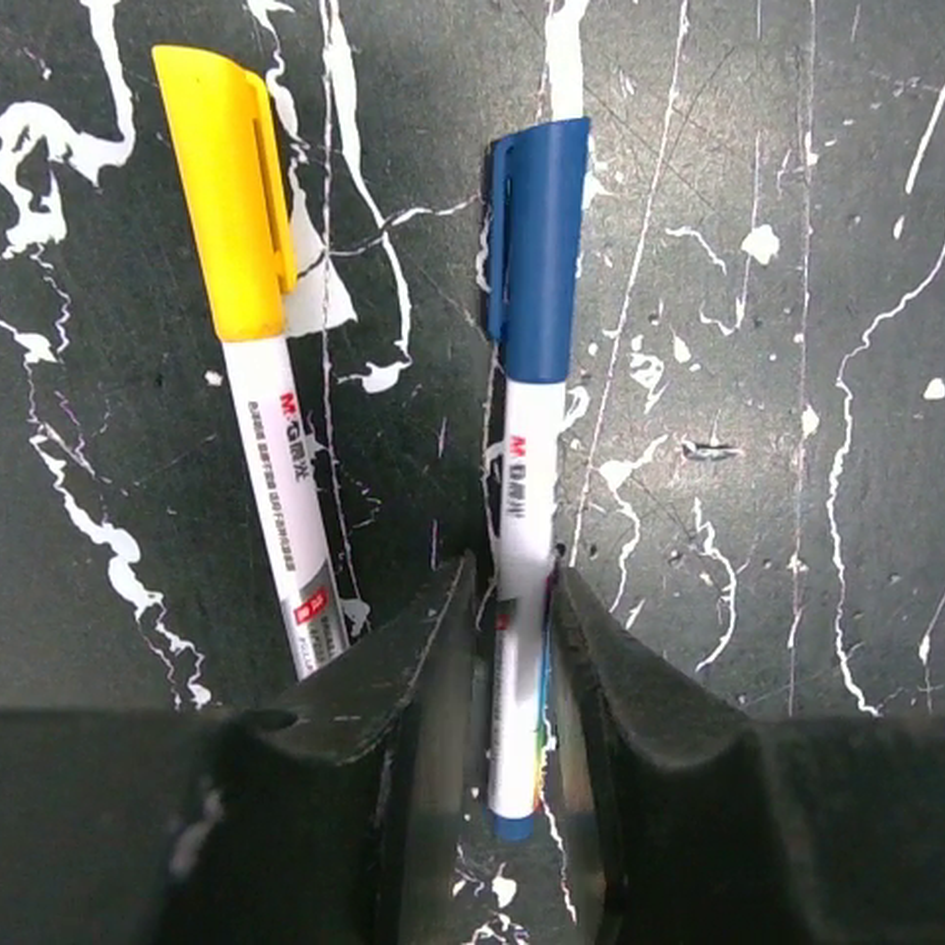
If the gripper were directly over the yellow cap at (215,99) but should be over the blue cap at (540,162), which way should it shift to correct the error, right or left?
right

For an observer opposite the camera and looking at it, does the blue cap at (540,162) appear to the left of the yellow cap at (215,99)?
yes

